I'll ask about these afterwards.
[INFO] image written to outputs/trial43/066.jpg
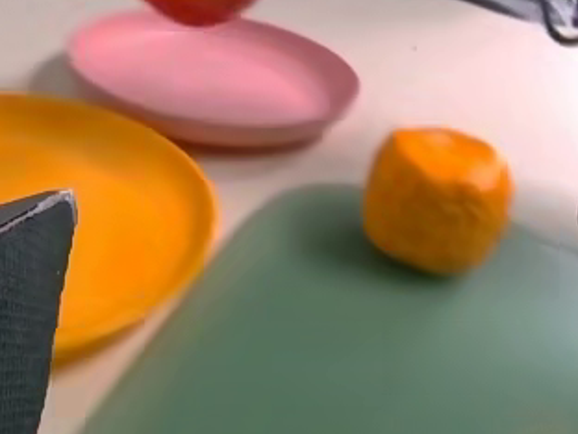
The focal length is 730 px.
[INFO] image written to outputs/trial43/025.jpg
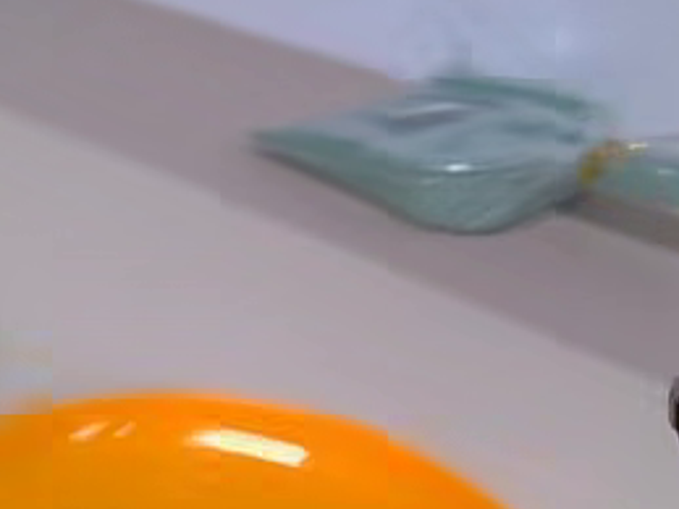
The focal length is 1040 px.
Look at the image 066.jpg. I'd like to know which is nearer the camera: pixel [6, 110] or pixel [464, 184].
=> The closer one is pixel [464, 184].
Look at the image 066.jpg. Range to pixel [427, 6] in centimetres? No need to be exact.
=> It's about 78 centimetres away.
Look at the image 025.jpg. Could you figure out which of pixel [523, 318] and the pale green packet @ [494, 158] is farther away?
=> The more distant is the pale green packet @ [494, 158].
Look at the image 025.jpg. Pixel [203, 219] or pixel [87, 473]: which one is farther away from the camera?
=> My answer is pixel [203, 219].
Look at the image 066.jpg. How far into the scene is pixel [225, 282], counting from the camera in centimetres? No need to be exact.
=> It's 32 centimetres away.
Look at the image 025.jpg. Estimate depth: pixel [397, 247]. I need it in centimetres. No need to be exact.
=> The depth is 45 centimetres.
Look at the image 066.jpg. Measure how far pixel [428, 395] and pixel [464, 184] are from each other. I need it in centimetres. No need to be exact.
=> Approximately 9 centimetres.
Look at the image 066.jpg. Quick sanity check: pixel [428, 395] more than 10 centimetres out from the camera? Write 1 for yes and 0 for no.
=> 1
